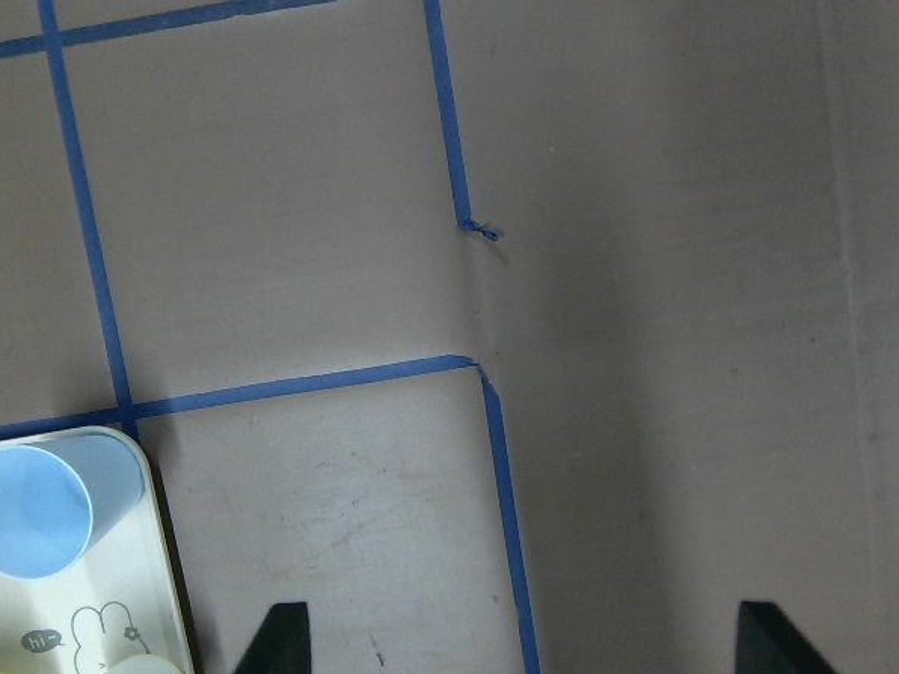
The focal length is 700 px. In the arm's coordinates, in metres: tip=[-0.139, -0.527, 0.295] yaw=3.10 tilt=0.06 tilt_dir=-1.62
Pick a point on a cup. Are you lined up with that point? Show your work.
Cup: pixel (61, 490)
Where the gripper would land: (498, 429)
Error right in the image: about -0.289 m
Error up in the image: about -0.034 m
Image right, in the arm's axes = (cos(yaw), sin(yaw)) = (cos(3.10), sin(3.10)) = (-0.999, 0.042)
Image up, in the arm's axes = (-sin(yaw), cos(yaw)) = (-0.042, -0.999)
Move = error right * image right + error up * image up = -0.289 * (-0.999, 0.042) + (-0.034) * (-0.042, -0.999) = (0.290, 0.022) m
New position = tip + move = (-0.139, -0.527) + (0.290, 0.022) = (0.151, -0.505) m
Length of the move = sqrt(0.290^2 + 0.022^2) = 0.291 m
Lined up (within 0.02 m)? 0.291 >= 0.02, so no
